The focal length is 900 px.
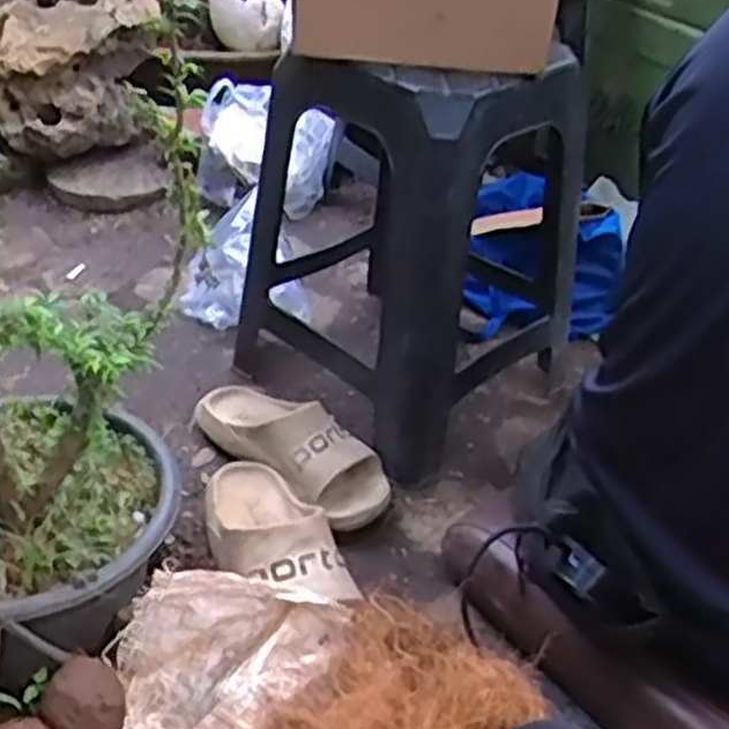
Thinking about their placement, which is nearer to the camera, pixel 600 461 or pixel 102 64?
pixel 600 461

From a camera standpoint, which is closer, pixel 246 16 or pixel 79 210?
pixel 79 210

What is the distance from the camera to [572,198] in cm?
111.2

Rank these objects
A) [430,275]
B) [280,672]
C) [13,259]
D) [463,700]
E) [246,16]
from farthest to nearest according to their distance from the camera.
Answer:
1. [246,16]
2. [13,259]
3. [430,275]
4. [280,672]
5. [463,700]

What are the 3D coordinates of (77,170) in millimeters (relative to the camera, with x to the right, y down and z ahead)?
(-548, -372, 1710)

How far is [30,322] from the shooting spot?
0.63 m

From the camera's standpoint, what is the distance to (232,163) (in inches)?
65.45

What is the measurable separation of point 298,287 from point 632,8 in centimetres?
65.9

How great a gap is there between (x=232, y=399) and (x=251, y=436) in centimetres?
9.8

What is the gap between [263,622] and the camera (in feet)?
2.57

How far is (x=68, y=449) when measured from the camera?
77.2 cm

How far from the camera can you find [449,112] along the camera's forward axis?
2.893ft

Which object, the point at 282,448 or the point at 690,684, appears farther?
the point at 282,448

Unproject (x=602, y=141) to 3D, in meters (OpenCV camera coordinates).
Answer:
(0.359, -0.336, 1.358)

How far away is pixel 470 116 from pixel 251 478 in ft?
1.47

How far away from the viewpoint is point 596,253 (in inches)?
51.03

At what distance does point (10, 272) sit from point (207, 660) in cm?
91.0

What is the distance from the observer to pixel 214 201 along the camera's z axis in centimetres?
163.5

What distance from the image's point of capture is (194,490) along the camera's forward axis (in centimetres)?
104.4

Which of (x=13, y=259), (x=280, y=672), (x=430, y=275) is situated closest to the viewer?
(x=280, y=672)

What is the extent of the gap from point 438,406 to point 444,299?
122 mm

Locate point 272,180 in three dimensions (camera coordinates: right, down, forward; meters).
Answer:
(-0.124, -0.246, 1.203)

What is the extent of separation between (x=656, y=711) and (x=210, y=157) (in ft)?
4.16
